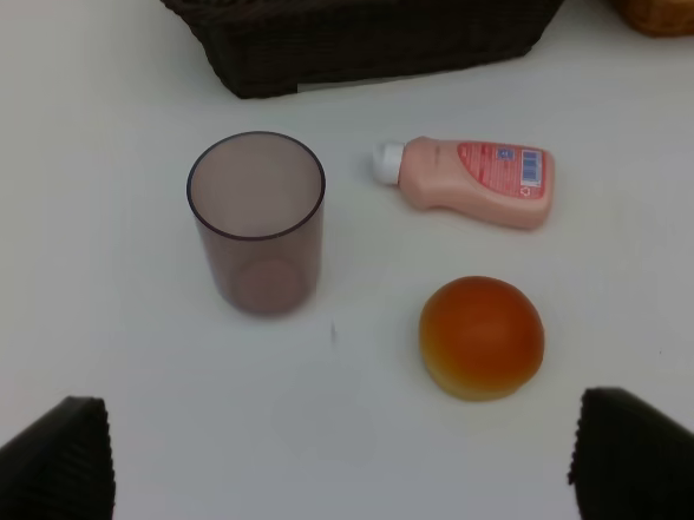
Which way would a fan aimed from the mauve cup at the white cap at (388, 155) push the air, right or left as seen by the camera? Right
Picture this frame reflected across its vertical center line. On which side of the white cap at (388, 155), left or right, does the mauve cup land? Right
